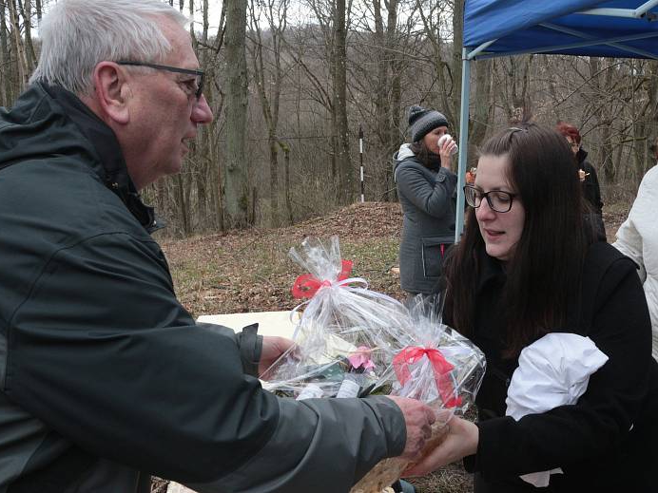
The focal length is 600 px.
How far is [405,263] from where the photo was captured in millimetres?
4413

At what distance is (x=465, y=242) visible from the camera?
207 centimetres

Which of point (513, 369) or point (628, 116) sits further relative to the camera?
point (628, 116)

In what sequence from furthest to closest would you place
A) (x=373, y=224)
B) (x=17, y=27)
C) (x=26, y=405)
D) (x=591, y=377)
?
(x=373, y=224)
(x=17, y=27)
(x=591, y=377)
(x=26, y=405)

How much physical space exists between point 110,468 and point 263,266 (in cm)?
832

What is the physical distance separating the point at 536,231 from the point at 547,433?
578 mm

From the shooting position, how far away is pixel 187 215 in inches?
769

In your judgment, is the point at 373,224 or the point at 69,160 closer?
the point at 69,160

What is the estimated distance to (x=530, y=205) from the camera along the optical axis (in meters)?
1.78

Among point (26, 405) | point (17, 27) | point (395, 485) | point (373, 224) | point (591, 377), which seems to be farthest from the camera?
point (373, 224)

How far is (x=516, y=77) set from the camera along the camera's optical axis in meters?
17.4

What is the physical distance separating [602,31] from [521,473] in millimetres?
3810

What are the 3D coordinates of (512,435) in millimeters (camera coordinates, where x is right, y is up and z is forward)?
(514, -528, 1654)

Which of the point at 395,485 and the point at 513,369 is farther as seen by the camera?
the point at 395,485

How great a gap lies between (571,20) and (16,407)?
430 centimetres

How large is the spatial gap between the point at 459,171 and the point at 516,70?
14122 mm

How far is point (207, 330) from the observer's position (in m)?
1.17

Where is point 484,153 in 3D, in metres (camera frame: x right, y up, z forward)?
(0.48, 0.29, 1.85)

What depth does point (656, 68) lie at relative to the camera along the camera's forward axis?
1179 centimetres

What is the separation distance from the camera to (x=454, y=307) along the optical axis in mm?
2059

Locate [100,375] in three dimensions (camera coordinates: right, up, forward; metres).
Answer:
(-0.40, -0.22, 1.04)

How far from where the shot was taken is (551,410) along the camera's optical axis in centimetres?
166

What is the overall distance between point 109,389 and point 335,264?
115cm
